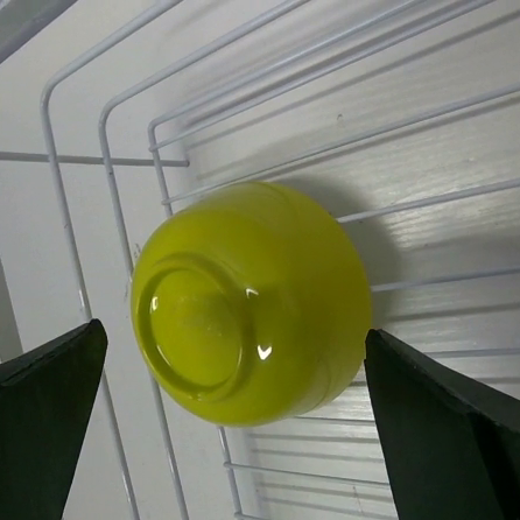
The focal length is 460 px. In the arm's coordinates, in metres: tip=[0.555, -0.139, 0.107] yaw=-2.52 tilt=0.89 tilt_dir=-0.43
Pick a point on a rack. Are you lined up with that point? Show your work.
Rack: at (408, 20)
Where the gripper would land if lowered vertically: (261, 327)
Offset right in the picture: about 0.031 m
Offset up in the picture: about 0.121 m
Picture right, in the arm's axes = (cos(yaw), sin(yaw)) = (cos(-2.52), sin(-2.52)) = (-0.813, -0.582)
Picture up, in the arm's axes = (-sin(yaw), cos(yaw)) = (0.582, -0.813)
Move = offset right * picture right + offset up * picture up = 0.031 * (-0.813, -0.582) + 0.121 * (0.582, -0.813) = (0.045, -0.116) m
New position = tip + move = (0.555, -0.139) + (0.045, -0.116) = (0.600, -0.255) m
Distance to move = sqrt(0.045^2 + (-0.116)^2) = 0.124 m
Lined up (within 0.02 m)? 0.124 >= 0.02, so no
